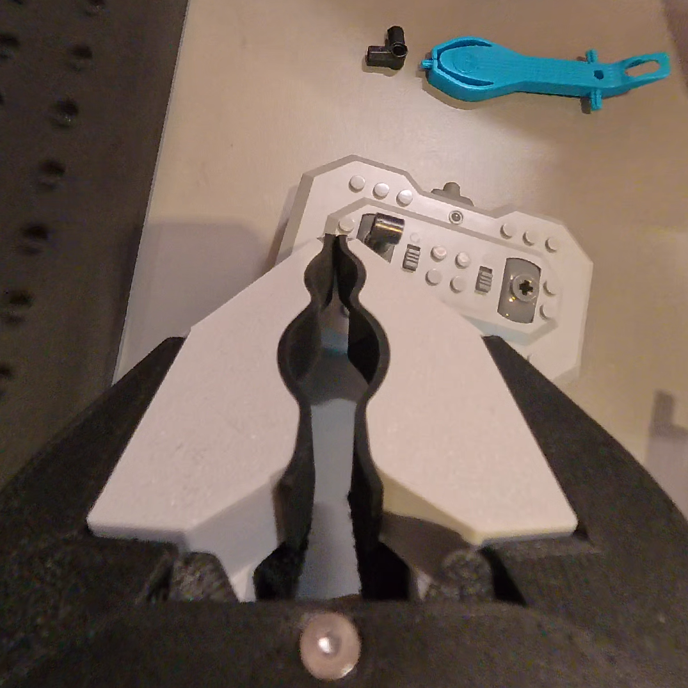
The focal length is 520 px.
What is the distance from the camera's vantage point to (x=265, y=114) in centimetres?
19.4

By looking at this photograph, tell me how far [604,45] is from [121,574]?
27.2 centimetres

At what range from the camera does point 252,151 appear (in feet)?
0.627

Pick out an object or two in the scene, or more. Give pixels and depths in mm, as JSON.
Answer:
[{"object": "grey brick assembly", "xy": [447, 261], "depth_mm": 160}]

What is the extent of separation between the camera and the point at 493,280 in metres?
0.162

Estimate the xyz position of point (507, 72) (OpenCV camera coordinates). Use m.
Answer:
(0.067, -0.115, 0.204)

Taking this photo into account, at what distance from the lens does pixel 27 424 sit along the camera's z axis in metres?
0.152

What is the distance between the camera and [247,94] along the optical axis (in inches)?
7.60

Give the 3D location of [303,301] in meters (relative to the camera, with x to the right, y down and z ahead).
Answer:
(-0.009, -0.010, 0.104)

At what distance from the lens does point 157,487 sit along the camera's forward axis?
7.0 cm

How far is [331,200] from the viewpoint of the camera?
16.0 centimetres

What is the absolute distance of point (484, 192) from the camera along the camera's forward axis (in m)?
0.206
